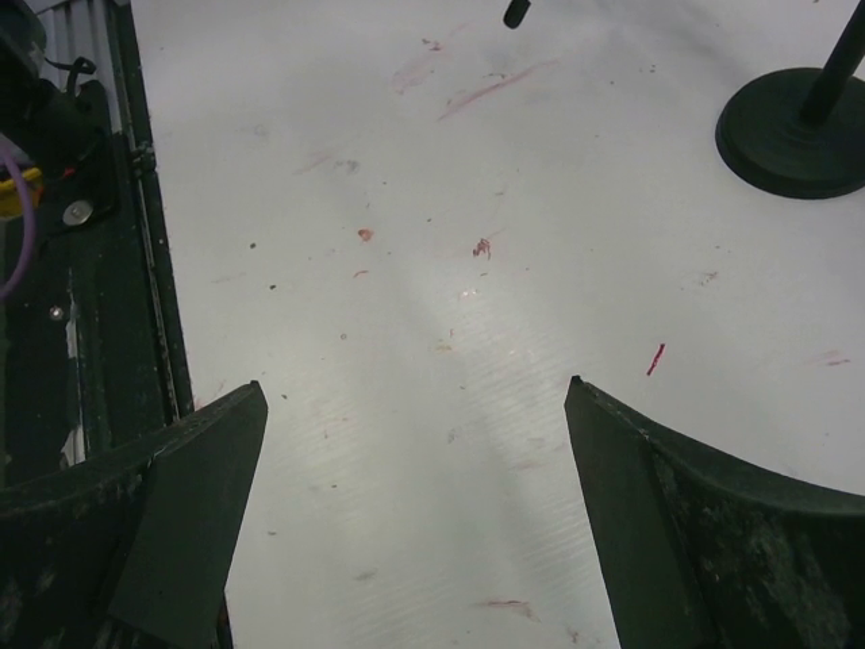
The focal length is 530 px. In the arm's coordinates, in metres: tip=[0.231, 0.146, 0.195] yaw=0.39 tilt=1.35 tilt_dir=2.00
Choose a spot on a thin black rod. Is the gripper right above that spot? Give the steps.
Thin black rod: at (815, 104)
Spot straight below the gripper: (479, 502)
Offset right in the image ≈ 0.238 m
Offset up in the image ≈ 0.238 m
Image right, in the arm's axes = (cos(yaw), sin(yaw)) = (cos(0.39), sin(0.39)) = (0.925, 0.380)
Image up, in the arm's axes = (-sin(yaw), cos(yaw)) = (-0.380, 0.925)
Move = offset right * image right + offset up * image up = 0.238 * (0.925, 0.380) + 0.238 * (-0.380, 0.925) = (0.130, 0.311) m
Target = tip + move = (0.231, 0.146) + (0.130, 0.311) = (0.361, 0.457) m
Distance to move = sqrt(0.130^2 + 0.311^2) = 0.337 m
Lined up (within 0.02 m)? 0.337 >= 0.02, so no
